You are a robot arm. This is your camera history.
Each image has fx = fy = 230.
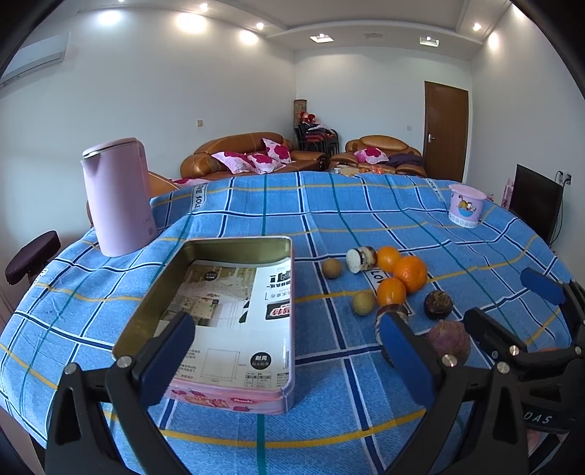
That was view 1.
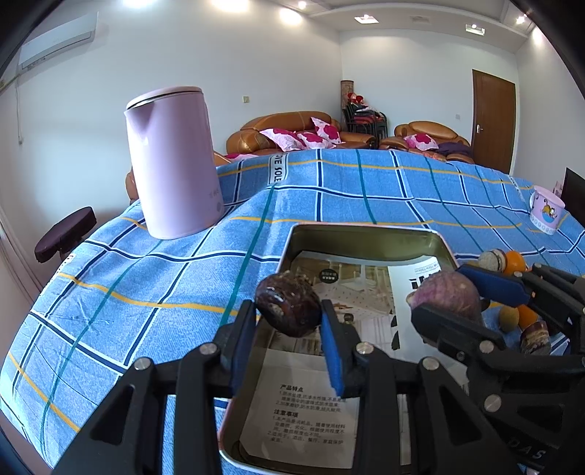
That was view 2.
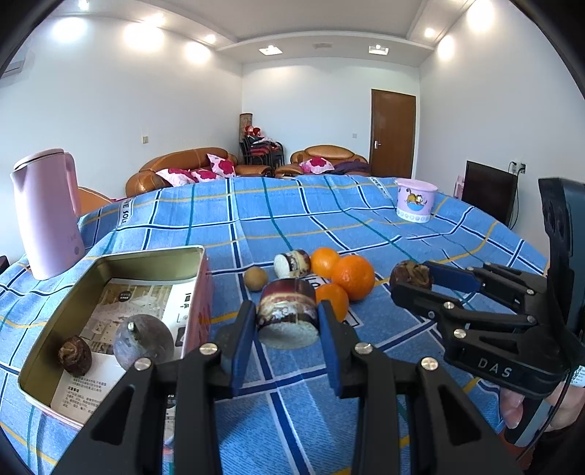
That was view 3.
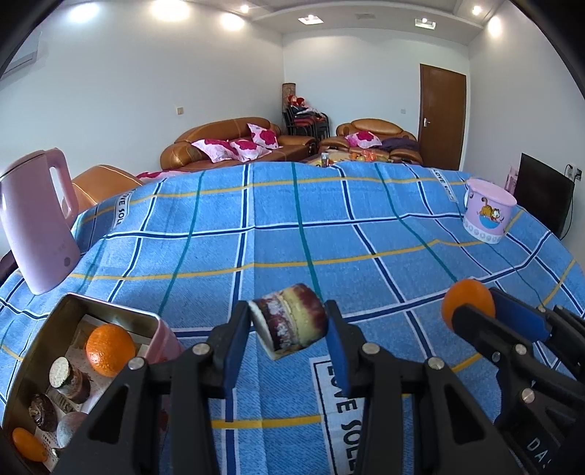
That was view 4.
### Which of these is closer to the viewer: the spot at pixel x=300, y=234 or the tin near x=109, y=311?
Between the spot at pixel x=300, y=234 and the tin near x=109, y=311, the one that comes first in depth is the tin near x=109, y=311.

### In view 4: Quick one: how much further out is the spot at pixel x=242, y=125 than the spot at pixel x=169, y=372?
How much farther the spot at pixel x=242, y=125 is than the spot at pixel x=169, y=372 from the camera: 261.3 centimeters.

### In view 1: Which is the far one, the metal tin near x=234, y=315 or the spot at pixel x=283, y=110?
Between the metal tin near x=234, y=315 and the spot at pixel x=283, y=110, the one lying at greater depth is the spot at pixel x=283, y=110.

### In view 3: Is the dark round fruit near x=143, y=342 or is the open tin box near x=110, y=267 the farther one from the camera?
Ranking the dark round fruit near x=143, y=342 and the open tin box near x=110, y=267 by depth, the farther comes out as the open tin box.

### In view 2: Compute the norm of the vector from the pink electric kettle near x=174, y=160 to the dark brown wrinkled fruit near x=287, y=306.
The distance from the pink electric kettle near x=174, y=160 to the dark brown wrinkled fruit near x=287, y=306 is 25.5 centimeters.

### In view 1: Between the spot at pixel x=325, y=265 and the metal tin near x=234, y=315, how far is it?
A straight line from the metal tin near x=234, y=315 to the spot at pixel x=325, y=265 would be 12.7 centimeters long.

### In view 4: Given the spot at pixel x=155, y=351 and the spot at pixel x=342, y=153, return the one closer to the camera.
Looking at the spot at pixel x=155, y=351 and the spot at pixel x=342, y=153, what sits nearer the lens is the spot at pixel x=155, y=351.

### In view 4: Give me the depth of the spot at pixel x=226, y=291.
The camera sees the spot at pixel x=226, y=291 at a depth of 21.2 centimeters.

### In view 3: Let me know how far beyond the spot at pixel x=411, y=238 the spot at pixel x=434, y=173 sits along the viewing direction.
Measured from the camera, the spot at pixel x=434, y=173 sits behind the spot at pixel x=411, y=238 by 260.5 centimeters.

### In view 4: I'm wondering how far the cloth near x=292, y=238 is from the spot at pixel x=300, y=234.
The distance from the spot at pixel x=300, y=234 to the cloth near x=292, y=238 is 1.3 centimeters.

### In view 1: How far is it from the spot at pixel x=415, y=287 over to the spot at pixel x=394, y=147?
The spot at pixel x=394, y=147 lies at a distance from the spot at pixel x=415, y=287 of about 386.5 centimeters.

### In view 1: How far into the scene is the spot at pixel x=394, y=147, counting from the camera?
The depth of the spot at pixel x=394, y=147 is 319.8 centimeters.

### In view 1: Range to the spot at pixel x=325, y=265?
The z-distance from the camera to the spot at pixel x=325, y=265 is 28.0 centimeters.

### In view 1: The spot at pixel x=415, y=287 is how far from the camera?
Along the camera's viewing axis, the spot at pixel x=415, y=287 is 23.2 centimeters out.

